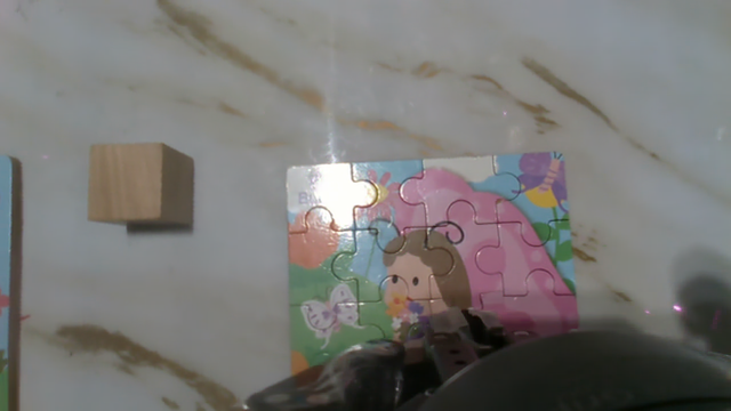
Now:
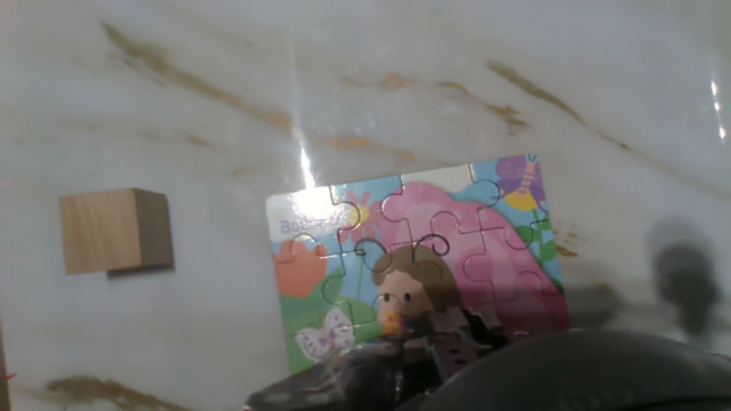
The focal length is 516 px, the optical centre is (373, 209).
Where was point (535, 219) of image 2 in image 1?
[554, 218]
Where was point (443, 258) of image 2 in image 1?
[456, 246]
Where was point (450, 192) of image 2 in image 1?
[471, 181]
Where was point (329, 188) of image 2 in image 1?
[350, 165]
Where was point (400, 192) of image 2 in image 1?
[420, 176]
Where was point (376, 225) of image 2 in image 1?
[392, 206]
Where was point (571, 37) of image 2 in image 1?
[608, 41]
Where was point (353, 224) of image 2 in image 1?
[370, 202]
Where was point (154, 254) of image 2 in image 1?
[174, 212]
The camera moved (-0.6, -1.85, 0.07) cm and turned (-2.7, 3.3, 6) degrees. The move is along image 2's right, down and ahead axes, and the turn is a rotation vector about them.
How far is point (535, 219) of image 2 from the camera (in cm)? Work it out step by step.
In image 1: (554, 218)
Lens distortion: small
With the camera's turn undone = (554, 218) rotated by (2.7, -3.3, -6) degrees = (520, 177)
Parallax in y = 177 - 219 = -42 px
Pixels from centre = 177 - 209 = -32 px
Depth = (focal length × move down - pixels from centre × move ahead) / parallax = (516 × (-1.85) - (-32) × 0.07) / (-42) = (-954.6 - (-2.24)) / (-42) = -952.36 / (-42) = 22.7 cm
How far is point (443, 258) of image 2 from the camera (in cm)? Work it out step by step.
In image 1: (456, 246)
Lens distortion: small
With the camera's turn undone = (456, 246) rotated by (2.7, -3.3, -6) degrees = (428, 214)
Parallax in y = 214 - 258 = -44 px
Pixels from centre = 214 - 209 = 5 px
Depth = (focal length × move down - pixels from centre × move ahead) / parallax = (516 × (-1.85) - 5 × 0.07) / (-44) = (-954.6 - 0.35) / (-44) = -954.95 / (-44) = 21.7 cm
